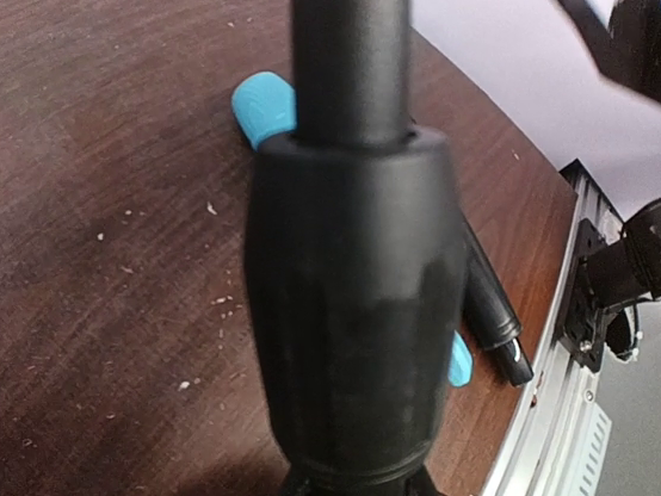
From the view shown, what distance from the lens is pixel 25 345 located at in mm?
152

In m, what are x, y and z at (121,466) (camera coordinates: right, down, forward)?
(-0.098, 0.099, 0.149)

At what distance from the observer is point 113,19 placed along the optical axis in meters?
0.263

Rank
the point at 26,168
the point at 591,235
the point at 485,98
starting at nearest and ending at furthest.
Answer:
the point at 26,168 < the point at 591,235 < the point at 485,98

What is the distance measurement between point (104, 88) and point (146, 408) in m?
0.207

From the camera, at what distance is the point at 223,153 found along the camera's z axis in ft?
0.823

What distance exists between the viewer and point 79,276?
0.179 meters

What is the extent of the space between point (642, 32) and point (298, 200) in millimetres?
170

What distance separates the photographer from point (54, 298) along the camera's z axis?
0.169 m

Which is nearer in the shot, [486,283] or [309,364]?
[309,364]

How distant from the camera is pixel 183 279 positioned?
203 millimetres

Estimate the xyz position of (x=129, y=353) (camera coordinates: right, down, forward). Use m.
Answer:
(-0.098, 0.050, 0.175)

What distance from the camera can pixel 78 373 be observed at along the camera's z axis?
0.159m

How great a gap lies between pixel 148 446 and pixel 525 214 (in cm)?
37.8

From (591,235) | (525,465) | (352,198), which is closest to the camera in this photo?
(352,198)

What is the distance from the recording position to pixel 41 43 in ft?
0.736

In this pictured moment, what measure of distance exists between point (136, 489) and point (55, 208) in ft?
0.496

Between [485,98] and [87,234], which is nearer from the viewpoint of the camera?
[87,234]

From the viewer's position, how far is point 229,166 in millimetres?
248

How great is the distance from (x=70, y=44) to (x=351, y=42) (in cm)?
31.3

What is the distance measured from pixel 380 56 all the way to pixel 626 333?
490 millimetres

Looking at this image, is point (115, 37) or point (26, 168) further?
point (115, 37)

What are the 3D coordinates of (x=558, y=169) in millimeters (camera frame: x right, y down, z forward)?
(337, -119, 523)
